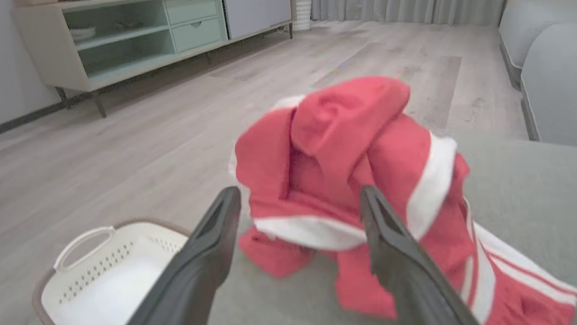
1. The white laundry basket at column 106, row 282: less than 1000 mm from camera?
Yep
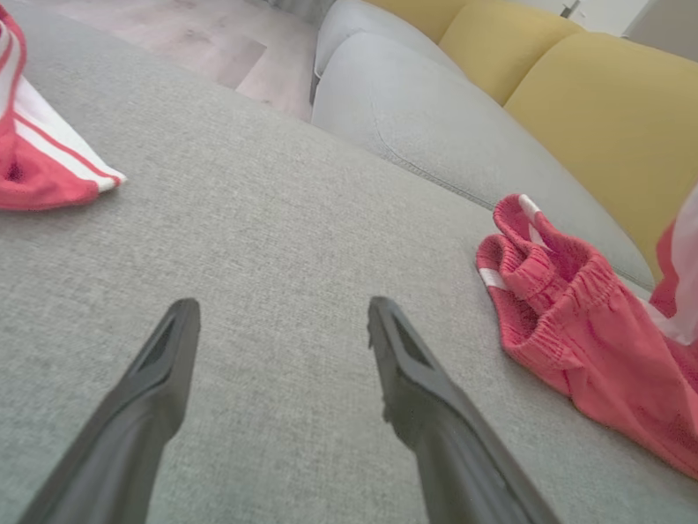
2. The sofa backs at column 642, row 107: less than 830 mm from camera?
Nope
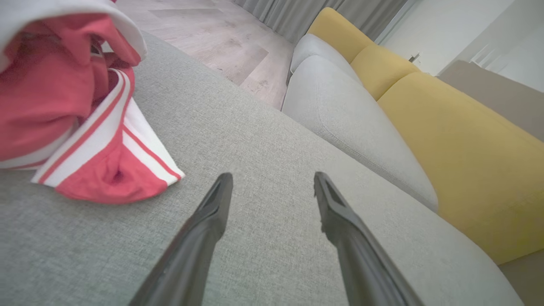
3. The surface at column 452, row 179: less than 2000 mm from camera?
Yep
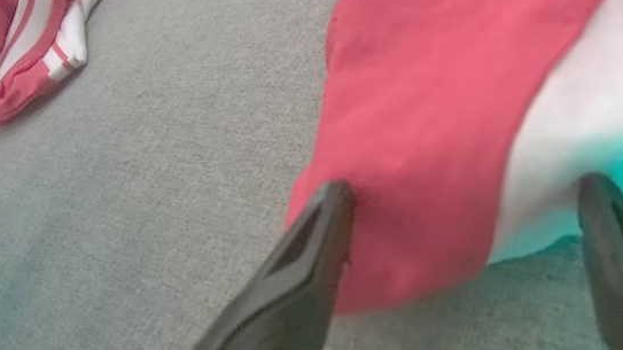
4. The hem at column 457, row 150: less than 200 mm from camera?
Yep
